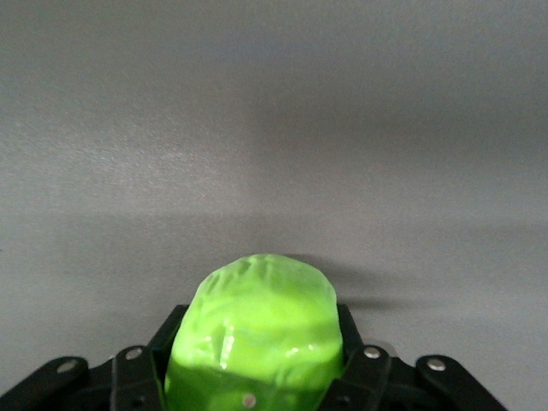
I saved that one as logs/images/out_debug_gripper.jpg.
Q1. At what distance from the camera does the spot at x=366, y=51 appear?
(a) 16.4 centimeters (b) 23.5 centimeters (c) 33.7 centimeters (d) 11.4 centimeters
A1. a

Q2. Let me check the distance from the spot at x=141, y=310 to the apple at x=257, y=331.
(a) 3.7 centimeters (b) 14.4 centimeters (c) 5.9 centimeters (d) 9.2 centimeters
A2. d

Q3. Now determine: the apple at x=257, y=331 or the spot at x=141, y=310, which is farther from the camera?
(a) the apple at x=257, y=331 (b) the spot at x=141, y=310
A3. b

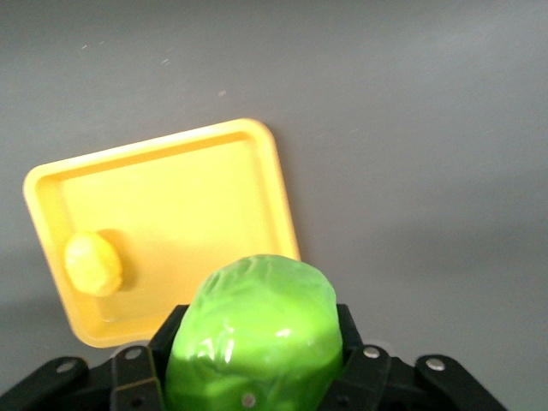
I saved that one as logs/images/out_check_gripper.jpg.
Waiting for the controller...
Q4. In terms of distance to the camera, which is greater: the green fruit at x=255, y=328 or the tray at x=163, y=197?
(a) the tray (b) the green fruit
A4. a

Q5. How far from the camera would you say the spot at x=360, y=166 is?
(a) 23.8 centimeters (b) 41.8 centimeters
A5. b

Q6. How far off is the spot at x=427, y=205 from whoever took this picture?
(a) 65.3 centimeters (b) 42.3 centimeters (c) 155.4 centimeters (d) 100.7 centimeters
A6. b

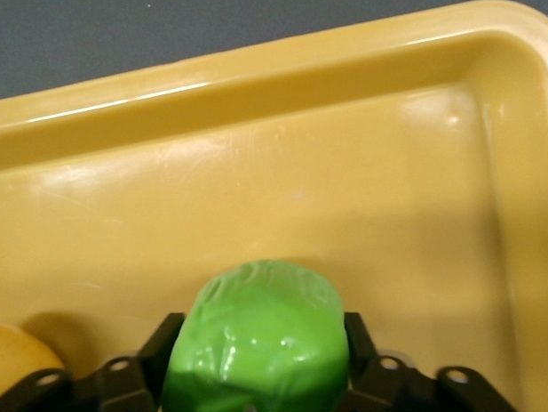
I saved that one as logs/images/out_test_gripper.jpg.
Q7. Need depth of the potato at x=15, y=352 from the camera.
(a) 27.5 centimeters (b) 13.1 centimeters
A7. b

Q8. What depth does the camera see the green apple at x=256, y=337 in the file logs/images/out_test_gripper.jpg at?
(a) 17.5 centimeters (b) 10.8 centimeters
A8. b

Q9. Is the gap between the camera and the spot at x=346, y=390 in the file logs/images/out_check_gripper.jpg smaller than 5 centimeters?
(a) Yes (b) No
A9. b

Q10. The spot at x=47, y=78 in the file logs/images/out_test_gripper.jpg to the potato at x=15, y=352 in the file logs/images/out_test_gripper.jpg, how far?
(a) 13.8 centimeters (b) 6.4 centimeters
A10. a

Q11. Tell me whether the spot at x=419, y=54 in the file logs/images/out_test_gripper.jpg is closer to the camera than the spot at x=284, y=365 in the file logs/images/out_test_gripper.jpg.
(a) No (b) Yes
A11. a

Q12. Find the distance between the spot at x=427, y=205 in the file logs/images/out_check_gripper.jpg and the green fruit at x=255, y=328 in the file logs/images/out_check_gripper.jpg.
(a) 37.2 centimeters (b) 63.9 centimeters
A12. a

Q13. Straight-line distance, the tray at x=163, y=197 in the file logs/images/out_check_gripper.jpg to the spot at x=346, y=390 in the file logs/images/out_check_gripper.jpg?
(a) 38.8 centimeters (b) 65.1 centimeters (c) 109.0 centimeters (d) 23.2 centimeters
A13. a

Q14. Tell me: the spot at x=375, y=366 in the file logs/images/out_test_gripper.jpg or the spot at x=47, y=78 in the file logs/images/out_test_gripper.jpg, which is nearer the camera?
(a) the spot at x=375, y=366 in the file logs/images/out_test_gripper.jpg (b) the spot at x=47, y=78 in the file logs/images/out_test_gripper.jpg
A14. a

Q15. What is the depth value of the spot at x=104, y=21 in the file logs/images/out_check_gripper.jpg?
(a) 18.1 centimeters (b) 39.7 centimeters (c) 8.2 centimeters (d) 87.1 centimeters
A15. b

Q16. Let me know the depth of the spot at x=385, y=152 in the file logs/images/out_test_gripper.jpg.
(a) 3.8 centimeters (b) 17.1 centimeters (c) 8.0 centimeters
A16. b

